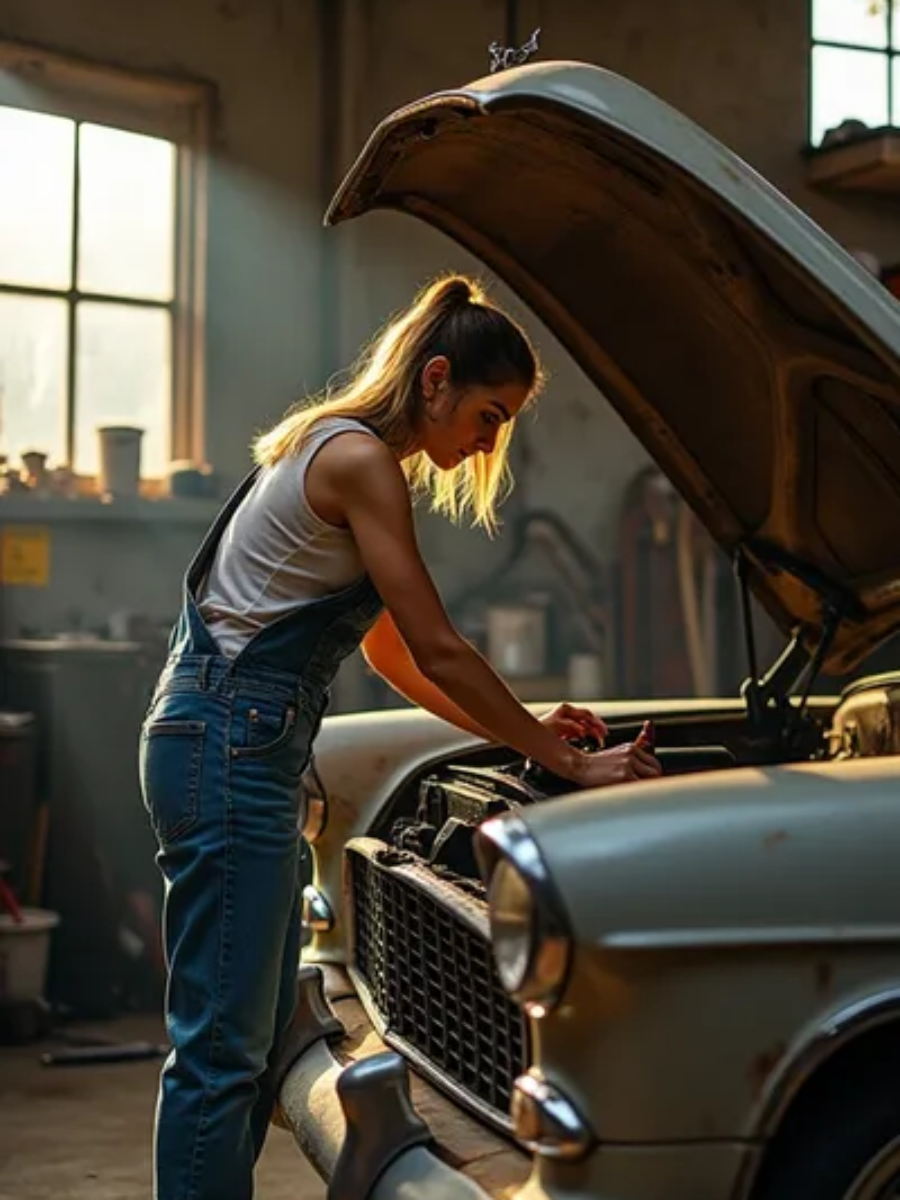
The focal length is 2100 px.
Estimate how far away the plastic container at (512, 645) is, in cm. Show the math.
Endpoints: (516, 604), (516, 679)
Real size ~ 25.8 cm
Size in the image = 679 - 604 = 75 px
Depth = focal length * real size / size in the image = 2100 * 25.8 / 75 = 722.4 cm
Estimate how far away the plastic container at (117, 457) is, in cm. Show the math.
Endpoints: (120, 425), (120, 498)
Real size ~ 23.0 cm
Size in the image = 498 - 425 = 73 px
Depth = focal length * real size / size in the image = 2100 * 23.0 / 73 = 661.6 cm
